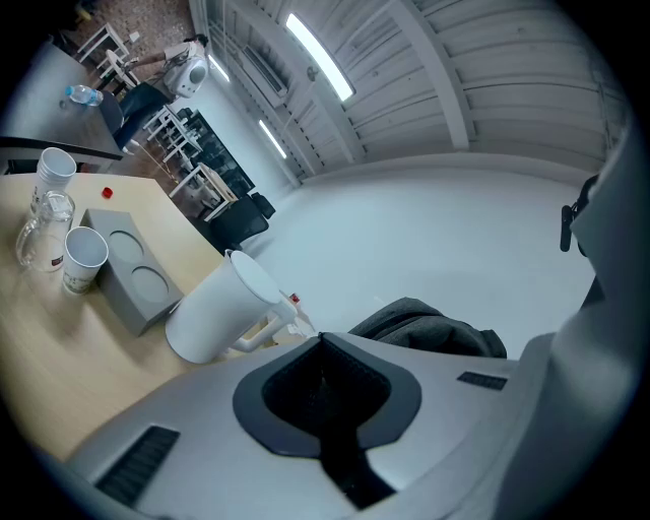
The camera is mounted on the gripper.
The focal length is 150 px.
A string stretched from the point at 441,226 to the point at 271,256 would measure 161.5 centimeters.
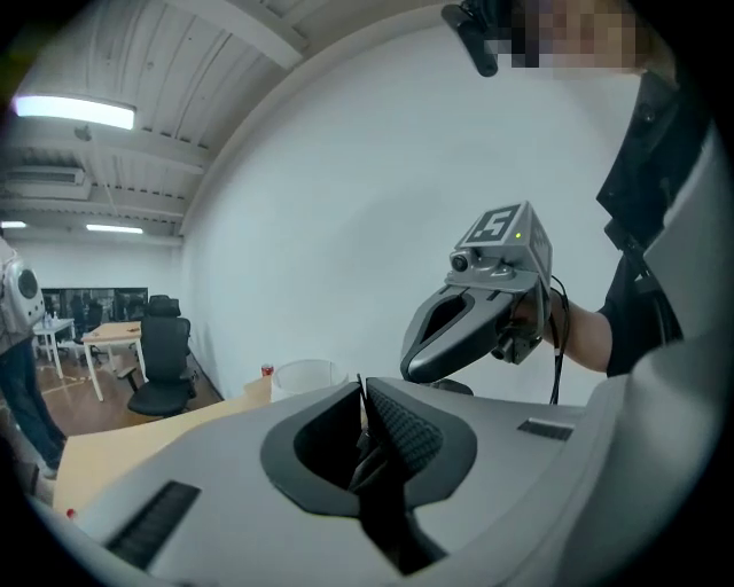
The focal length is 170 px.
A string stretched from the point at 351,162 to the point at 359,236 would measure 30.2 centimeters.
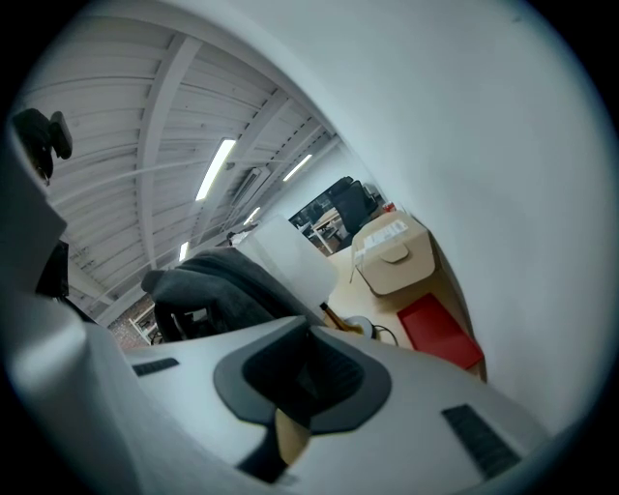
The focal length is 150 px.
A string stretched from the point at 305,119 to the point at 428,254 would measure 424.1 centimeters.
